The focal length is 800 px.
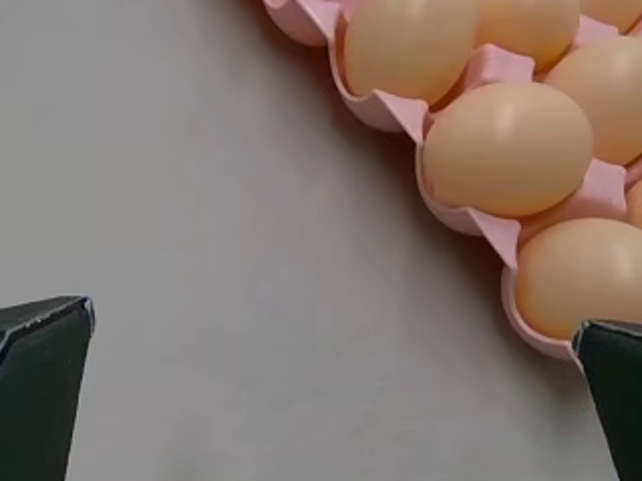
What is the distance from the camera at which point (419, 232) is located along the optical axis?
252 mm

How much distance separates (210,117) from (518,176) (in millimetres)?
98

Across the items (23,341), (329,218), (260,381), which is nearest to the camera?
(23,341)

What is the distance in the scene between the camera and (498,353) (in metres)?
0.233

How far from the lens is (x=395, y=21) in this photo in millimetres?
239

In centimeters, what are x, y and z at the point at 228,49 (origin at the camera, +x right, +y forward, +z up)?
(-3.2, 27.7, 6.6)

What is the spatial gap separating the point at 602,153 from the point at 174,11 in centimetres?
15.0

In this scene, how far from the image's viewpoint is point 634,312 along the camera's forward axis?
20.7cm

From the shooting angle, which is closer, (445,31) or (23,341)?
(23,341)

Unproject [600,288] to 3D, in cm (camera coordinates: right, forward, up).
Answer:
(7.2, 20.9, -1.3)

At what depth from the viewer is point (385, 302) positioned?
0.757 ft

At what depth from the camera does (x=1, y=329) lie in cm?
7.3

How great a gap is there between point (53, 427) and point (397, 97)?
0.173m

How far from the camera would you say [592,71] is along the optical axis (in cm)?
25.1

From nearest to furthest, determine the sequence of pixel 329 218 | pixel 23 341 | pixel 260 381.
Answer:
pixel 23 341 → pixel 260 381 → pixel 329 218

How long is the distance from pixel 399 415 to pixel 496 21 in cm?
13.1

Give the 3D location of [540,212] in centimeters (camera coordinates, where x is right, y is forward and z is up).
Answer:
(6.2, 22.8, 0.8)

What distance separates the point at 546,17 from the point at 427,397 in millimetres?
128

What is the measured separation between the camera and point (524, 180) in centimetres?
21.9

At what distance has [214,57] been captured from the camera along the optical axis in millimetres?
272

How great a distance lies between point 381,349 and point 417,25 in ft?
0.312

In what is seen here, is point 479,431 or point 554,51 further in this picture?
point 554,51

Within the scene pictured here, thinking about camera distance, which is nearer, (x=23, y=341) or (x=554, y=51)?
(x=23, y=341)
